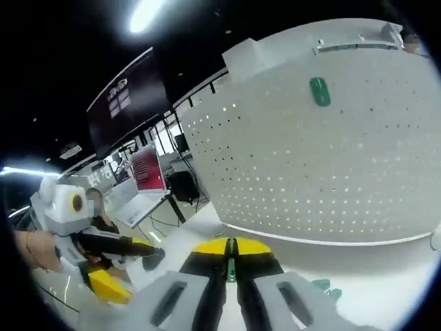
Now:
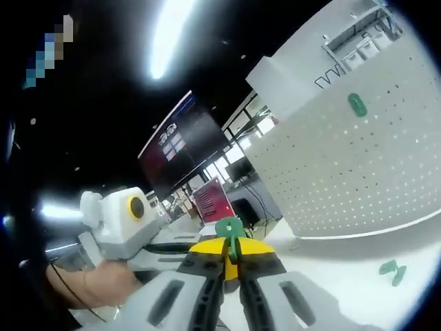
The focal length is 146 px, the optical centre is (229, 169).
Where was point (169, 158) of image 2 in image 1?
[112, 115]
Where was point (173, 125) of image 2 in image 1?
[124, 80]
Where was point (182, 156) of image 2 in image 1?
[125, 114]
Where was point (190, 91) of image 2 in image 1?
[151, 48]
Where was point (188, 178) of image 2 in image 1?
[127, 138]
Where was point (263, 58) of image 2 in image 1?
[248, 40]
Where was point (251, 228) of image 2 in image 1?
[190, 203]
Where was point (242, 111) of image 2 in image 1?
[208, 84]
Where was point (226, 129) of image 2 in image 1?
[187, 98]
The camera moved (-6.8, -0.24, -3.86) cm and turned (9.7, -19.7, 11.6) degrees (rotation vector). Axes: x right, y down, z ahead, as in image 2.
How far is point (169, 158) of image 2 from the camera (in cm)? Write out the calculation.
Same point in image 1: (112, 115)
Lens distortion: too large to triangulate
Depth ≈ 74.4 cm
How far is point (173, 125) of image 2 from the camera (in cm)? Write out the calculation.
Same point in image 1: (124, 80)
Lens distortion: too large to triangulate
Depth ≈ 69.0 cm
